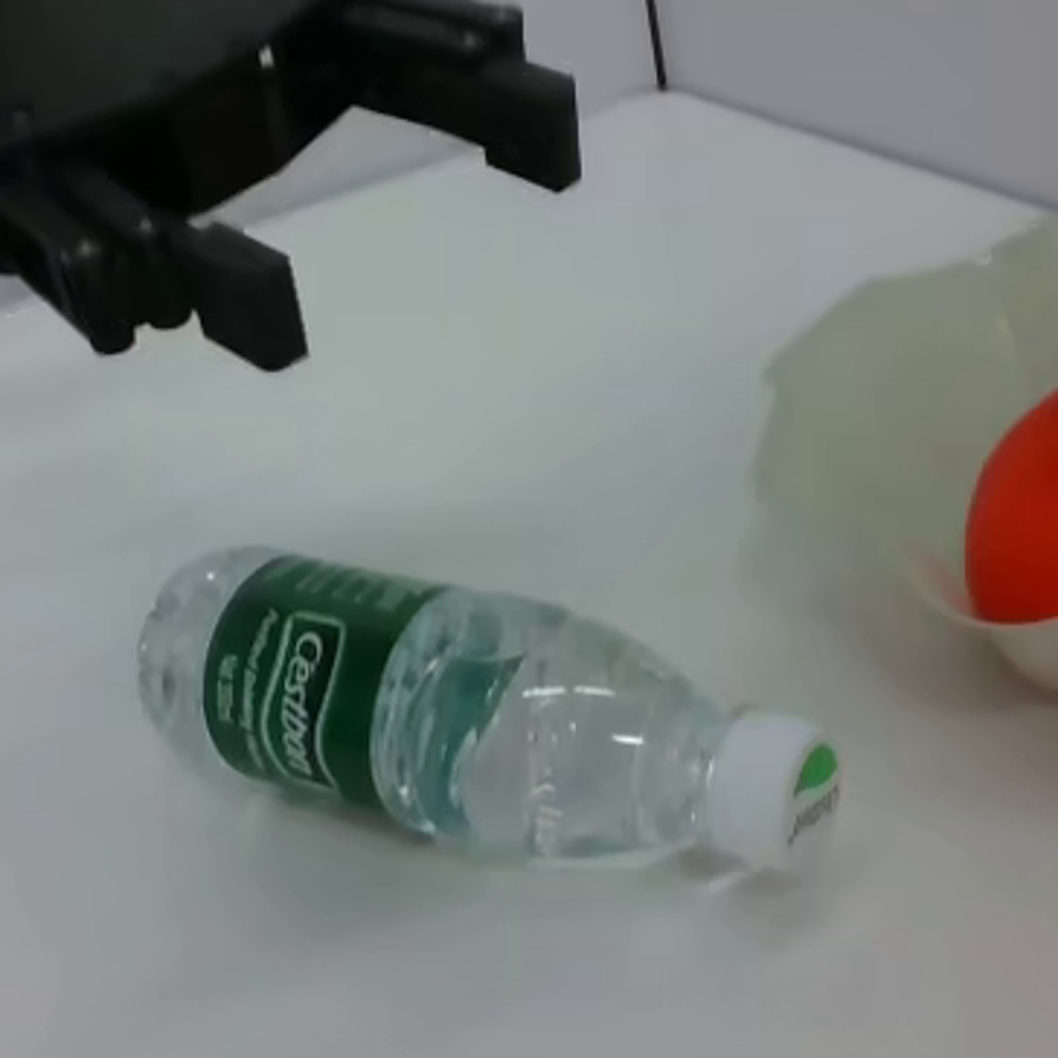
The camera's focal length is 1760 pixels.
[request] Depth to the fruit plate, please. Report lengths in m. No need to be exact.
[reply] 0.51
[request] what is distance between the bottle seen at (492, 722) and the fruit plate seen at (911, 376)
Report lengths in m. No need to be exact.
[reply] 0.19
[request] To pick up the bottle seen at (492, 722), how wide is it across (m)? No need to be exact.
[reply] 0.06
